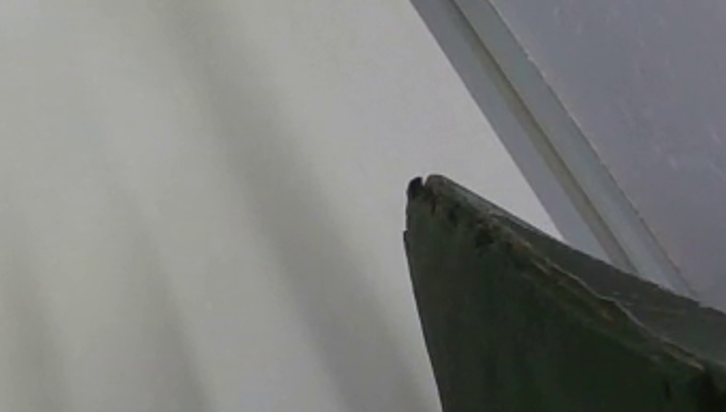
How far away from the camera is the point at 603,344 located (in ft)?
0.311

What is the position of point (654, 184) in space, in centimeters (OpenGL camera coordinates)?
(11.0, 1.0, -39.8)

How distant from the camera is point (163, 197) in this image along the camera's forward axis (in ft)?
0.885

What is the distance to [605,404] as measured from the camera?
0.312 ft

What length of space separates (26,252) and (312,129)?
0.346ft

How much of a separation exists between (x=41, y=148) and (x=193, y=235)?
0.171ft

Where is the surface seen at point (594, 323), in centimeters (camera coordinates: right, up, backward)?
(2.1, -1.1, -9.6)

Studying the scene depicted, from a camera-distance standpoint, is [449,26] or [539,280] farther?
[449,26]

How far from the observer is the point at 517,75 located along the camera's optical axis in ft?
1.278

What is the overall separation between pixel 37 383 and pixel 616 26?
27.2 cm

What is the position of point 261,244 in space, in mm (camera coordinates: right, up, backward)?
(-31, -11, -275)

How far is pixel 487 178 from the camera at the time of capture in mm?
323

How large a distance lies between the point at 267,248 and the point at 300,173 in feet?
0.101

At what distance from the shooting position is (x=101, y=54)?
29.0 cm

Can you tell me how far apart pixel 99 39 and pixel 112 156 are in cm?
4.8

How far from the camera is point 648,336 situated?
0.092 meters

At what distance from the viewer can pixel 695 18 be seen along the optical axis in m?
0.366

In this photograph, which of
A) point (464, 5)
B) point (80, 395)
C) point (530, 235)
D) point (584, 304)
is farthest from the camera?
point (464, 5)

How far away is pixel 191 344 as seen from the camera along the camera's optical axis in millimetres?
248

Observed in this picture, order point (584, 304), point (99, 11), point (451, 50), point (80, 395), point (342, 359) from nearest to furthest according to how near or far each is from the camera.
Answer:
1. point (584, 304)
2. point (80, 395)
3. point (342, 359)
4. point (99, 11)
5. point (451, 50)

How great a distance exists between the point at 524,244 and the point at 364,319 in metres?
0.161

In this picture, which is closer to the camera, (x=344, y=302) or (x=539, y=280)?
(x=539, y=280)

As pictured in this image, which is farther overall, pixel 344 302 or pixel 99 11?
pixel 99 11
